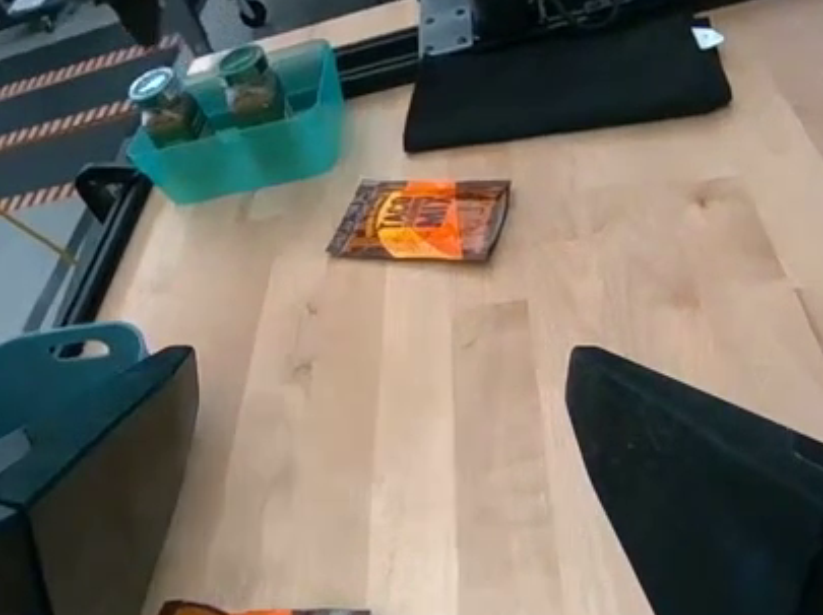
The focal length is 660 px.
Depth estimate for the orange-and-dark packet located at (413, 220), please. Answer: The depth is 0.481m.
